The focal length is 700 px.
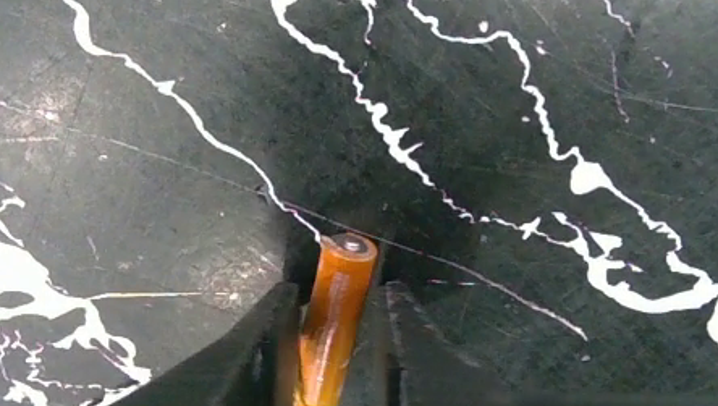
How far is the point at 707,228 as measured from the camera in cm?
14.0

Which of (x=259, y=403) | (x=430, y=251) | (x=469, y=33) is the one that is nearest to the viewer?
(x=259, y=403)

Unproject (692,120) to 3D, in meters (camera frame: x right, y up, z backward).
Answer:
(0.062, 0.015, -0.130)

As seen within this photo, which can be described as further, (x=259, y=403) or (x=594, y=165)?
(x=594, y=165)

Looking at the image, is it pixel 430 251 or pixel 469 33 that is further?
pixel 430 251

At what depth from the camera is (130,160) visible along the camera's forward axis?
0.459ft

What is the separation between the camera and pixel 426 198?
14.0cm

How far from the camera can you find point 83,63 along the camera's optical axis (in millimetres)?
131

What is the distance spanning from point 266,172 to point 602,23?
0.224 ft

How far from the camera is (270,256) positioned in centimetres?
14.8

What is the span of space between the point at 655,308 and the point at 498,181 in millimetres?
47

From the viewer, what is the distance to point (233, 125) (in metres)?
0.14

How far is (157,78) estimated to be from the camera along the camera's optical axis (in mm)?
132

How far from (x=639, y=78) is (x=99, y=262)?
0.378 feet

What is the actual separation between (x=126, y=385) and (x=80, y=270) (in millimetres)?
33

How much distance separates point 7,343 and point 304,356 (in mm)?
71

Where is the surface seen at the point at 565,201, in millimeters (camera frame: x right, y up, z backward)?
(41, 0, -139)

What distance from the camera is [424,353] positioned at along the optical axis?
0.336 ft

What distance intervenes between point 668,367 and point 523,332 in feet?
0.12

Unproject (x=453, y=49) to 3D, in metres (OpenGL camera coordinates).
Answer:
(0.017, 0.027, -0.126)

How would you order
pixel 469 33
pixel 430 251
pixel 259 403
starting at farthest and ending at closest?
pixel 430 251, pixel 469 33, pixel 259 403

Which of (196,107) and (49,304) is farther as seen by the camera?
(49,304)

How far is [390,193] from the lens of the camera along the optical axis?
0.14 metres
